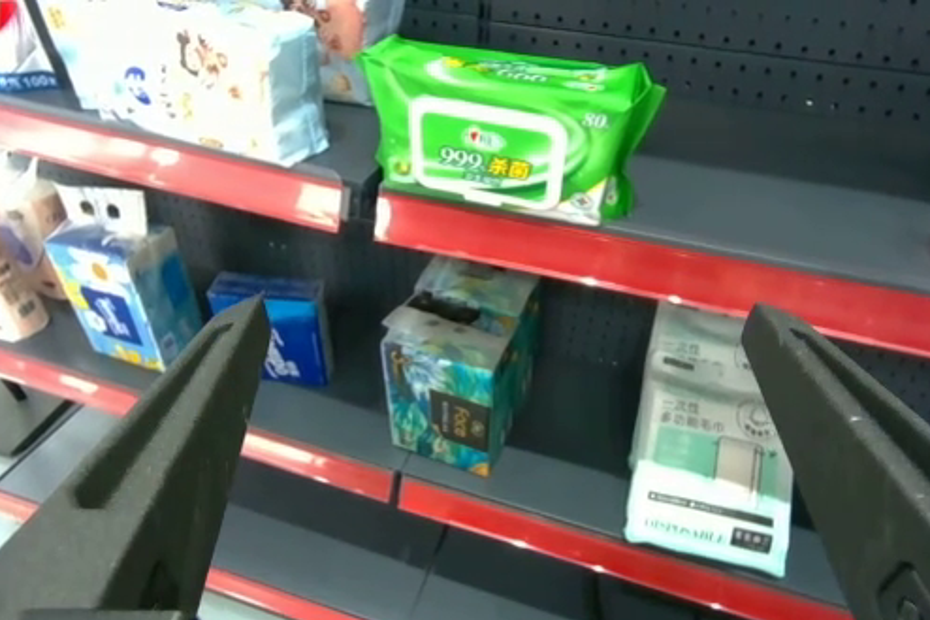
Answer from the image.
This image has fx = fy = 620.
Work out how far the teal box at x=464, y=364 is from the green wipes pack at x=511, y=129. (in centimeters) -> 27.7cm
